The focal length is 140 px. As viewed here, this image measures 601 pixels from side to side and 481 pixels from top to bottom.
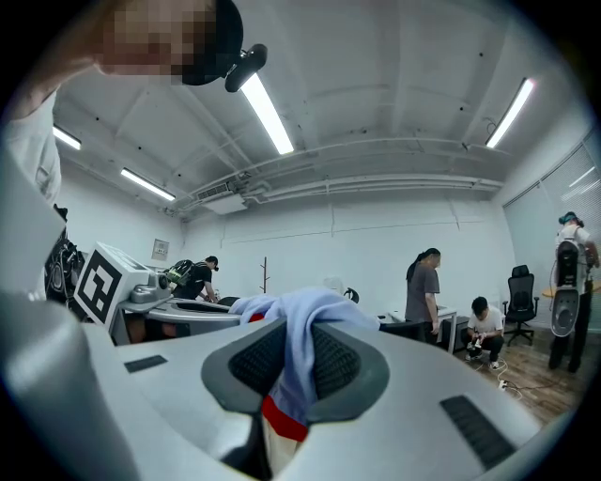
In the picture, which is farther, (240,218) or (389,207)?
(240,218)

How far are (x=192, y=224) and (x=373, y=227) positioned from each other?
4642mm

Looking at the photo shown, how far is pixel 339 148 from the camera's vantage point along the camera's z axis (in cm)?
219.7

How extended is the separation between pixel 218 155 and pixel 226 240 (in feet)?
5.82

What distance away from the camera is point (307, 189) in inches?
86.12

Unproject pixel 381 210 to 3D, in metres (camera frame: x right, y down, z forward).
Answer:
(1.389, -0.604, 2.190)

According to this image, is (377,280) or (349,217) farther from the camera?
(349,217)

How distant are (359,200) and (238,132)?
2.33 meters

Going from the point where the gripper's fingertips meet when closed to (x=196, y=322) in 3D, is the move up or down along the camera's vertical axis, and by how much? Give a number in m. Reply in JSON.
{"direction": "down", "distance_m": 0.025}

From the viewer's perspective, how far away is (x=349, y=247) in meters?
2.21

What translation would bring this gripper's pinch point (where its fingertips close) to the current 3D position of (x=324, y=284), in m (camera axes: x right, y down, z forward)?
(0.361, 0.512, 1.936)

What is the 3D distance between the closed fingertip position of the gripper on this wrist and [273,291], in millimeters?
2459

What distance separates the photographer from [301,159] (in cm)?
230.1

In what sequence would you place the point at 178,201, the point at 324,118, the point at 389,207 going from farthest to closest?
the point at 178,201, the point at 389,207, the point at 324,118

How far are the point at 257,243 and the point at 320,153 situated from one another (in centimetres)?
205.3

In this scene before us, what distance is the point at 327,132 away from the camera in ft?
6.50

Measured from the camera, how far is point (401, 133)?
1760mm

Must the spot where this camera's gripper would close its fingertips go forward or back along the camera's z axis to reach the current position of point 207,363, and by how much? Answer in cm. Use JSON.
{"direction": "back", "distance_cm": 5.3}

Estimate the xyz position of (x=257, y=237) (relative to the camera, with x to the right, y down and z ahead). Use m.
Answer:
(-0.859, -0.179, 2.766)

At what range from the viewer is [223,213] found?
2962 millimetres

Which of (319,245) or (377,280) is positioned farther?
(319,245)

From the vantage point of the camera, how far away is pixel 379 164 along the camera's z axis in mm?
2221

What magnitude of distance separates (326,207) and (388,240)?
1.21m

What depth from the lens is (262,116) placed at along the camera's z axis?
1036 mm

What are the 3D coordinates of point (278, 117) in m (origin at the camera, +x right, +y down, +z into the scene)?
(-0.212, -1.232, 1.075)

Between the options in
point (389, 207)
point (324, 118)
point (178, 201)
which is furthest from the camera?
point (178, 201)

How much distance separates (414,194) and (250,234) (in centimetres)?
327.4
